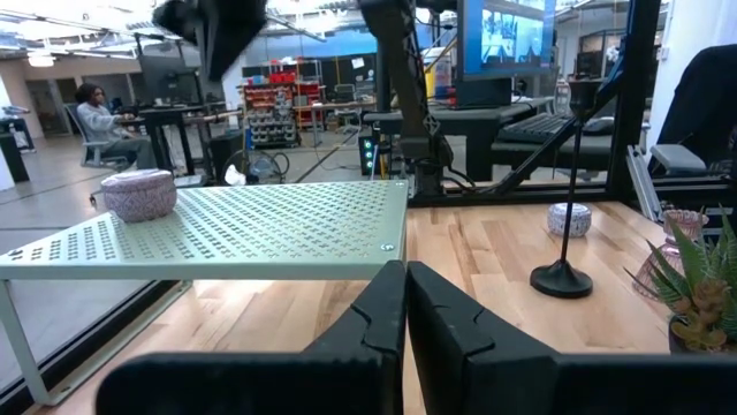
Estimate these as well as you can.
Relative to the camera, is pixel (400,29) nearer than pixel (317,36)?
yes
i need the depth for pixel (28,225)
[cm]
~270 cm
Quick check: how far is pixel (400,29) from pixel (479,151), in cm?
~53 cm
